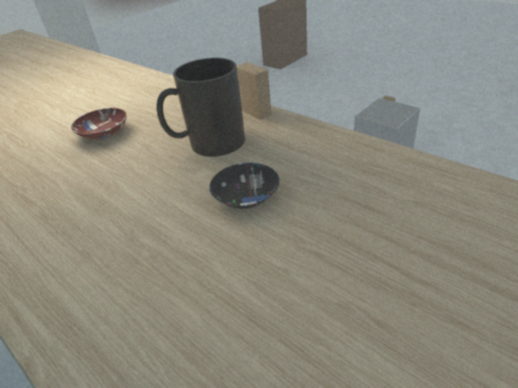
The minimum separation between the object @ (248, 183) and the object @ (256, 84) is 14.8 cm.
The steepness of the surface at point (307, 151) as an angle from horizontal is 0 deg.
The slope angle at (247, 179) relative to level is 0 deg.
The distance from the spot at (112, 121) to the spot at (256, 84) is 27.0 cm.
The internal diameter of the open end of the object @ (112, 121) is 8.8 cm.
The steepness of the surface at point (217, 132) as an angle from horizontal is 89 deg.
